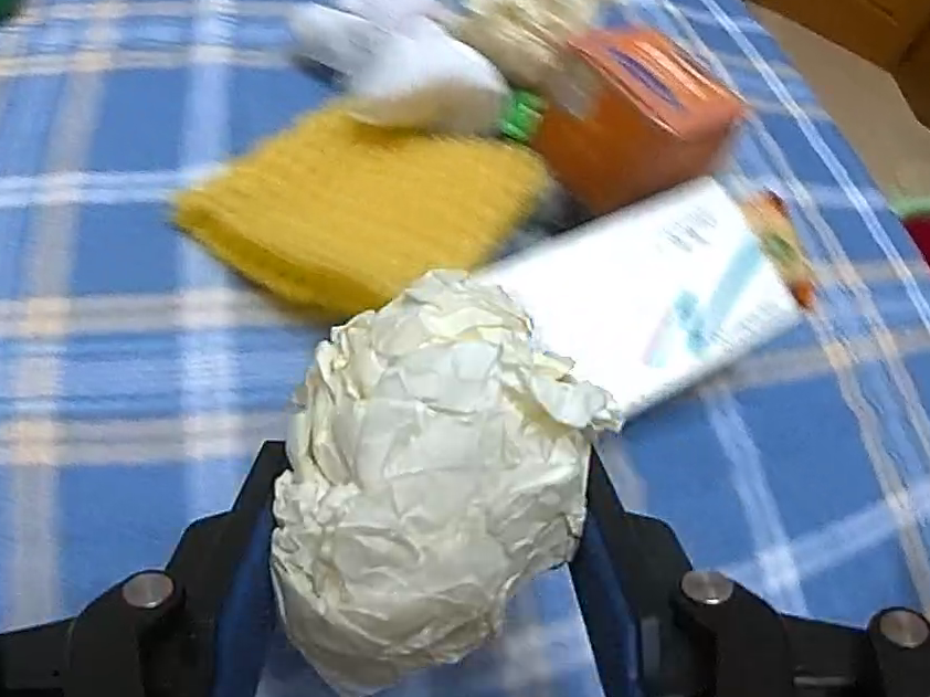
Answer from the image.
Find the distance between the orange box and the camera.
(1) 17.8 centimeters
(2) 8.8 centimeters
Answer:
(1)
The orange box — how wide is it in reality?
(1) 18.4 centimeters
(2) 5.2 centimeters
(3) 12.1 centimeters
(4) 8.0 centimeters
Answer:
(2)
